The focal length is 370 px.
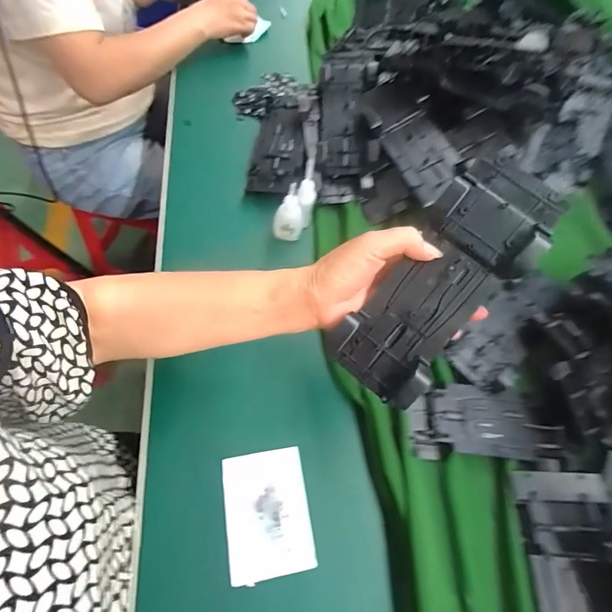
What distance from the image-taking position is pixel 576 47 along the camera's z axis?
1.504 feet

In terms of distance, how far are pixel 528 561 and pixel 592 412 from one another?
0.15 meters

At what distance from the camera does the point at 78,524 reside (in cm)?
23.3

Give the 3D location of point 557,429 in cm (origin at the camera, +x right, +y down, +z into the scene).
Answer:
(25.1, 12.3, 37.2)

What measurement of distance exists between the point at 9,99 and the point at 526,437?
0.90 m

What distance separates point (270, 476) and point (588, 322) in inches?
14.48

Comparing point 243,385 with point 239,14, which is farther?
point 239,14

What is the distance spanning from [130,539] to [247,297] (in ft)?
0.74

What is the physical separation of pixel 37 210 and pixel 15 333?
78.2 centimetres

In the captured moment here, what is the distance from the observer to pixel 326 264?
0.922 feet

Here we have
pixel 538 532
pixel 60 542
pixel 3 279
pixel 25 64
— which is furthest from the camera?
pixel 25 64

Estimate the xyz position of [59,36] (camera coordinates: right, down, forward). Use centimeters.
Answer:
(-33.0, -36.0, 49.8)

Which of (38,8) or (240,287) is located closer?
(240,287)

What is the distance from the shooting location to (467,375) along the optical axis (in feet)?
1.31

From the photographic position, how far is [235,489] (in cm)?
34.2

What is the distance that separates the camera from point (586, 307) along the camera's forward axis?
0.40m

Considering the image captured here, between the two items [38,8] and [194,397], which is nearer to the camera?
[194,397]

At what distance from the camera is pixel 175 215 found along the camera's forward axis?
0.62 m

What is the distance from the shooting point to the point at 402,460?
0.34m

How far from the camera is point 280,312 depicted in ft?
0.99

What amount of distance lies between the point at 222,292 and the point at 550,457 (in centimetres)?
36.8

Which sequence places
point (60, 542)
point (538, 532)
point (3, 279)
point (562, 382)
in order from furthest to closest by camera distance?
point (562, 382) → point (538, 532) → point (3, 279) → point (60, 542)

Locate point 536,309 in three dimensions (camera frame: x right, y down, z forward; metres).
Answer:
(0.276, 0.004, 0.447)
